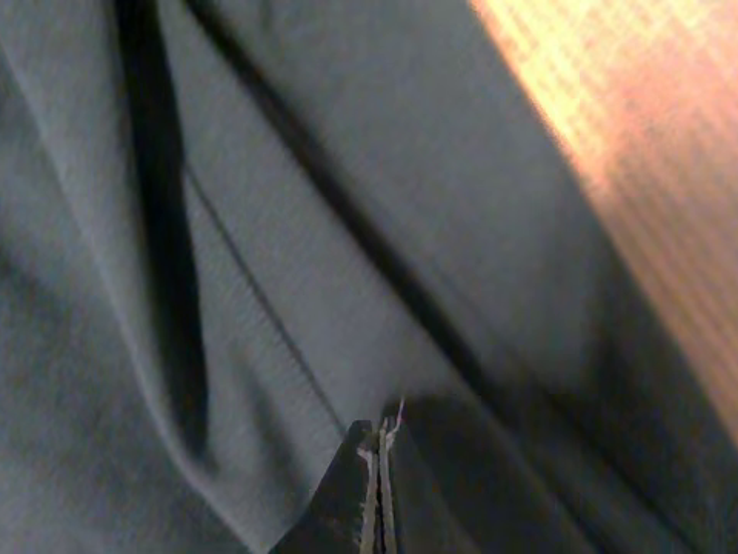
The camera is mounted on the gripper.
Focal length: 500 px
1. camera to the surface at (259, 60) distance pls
132 mm.
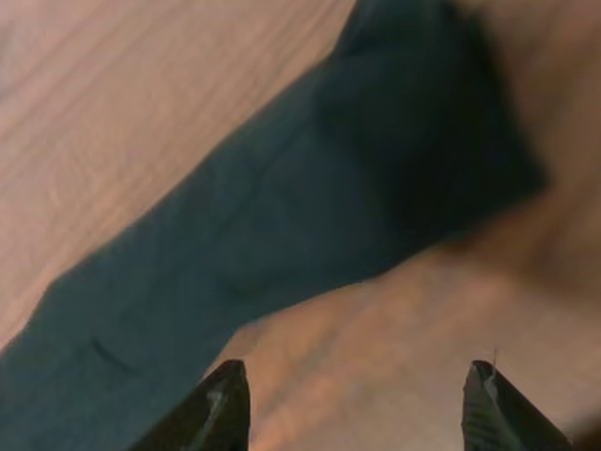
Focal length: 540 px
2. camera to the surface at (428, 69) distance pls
183 mm.
